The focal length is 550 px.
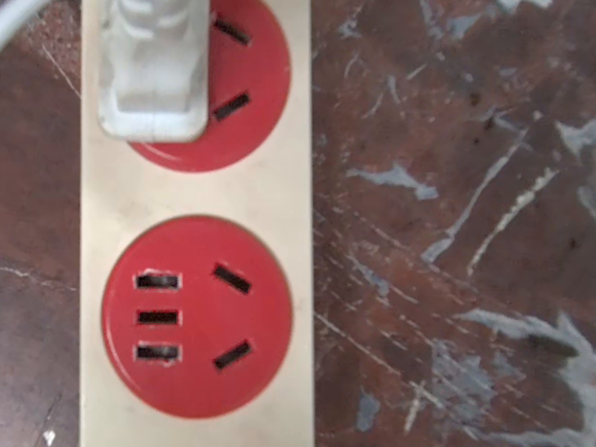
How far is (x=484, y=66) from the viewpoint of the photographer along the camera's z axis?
0.155 m

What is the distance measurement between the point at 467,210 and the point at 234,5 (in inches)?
2.98

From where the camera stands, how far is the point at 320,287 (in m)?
0.141

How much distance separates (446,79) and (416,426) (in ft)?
0.260

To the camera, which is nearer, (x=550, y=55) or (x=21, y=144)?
(x=21, y=144)

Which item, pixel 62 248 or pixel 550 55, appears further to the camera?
pixel 550 55

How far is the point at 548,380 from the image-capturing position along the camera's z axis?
5.95 inches

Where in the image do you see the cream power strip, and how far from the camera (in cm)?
(300, 199), 11.0 cm

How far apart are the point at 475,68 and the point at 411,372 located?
0.234 feet

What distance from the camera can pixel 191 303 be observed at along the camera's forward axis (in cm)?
10.3

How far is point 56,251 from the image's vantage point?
0.414 feet

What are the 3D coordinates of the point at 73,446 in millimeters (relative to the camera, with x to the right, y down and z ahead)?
(-54, 51, 122)

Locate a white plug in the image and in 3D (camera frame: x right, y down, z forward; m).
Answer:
(155, 54), at (-0.023, -0.025, 0.086)

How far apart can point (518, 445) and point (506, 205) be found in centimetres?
5.4

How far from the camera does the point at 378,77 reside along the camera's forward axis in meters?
0.149

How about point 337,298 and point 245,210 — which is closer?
point 245,210

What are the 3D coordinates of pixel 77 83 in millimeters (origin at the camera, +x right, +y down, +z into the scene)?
(-55, -33, 132)

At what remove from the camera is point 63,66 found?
0.132 meters

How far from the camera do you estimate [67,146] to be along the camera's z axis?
0.425 ft
